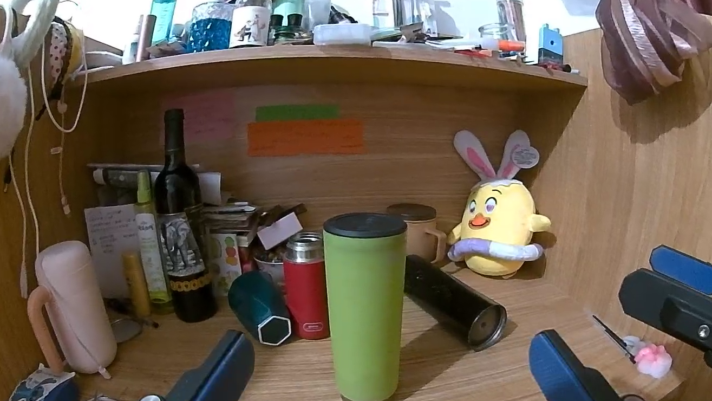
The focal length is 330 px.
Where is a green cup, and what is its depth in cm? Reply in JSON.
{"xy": [364, 246], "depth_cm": 23.5}
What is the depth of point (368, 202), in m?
0.631
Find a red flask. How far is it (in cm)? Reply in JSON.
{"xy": [304, 256], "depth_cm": 37.5}
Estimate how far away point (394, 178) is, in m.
0.630
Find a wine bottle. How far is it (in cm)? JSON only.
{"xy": [177, 185], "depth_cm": 36.5}
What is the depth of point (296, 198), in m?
0.594
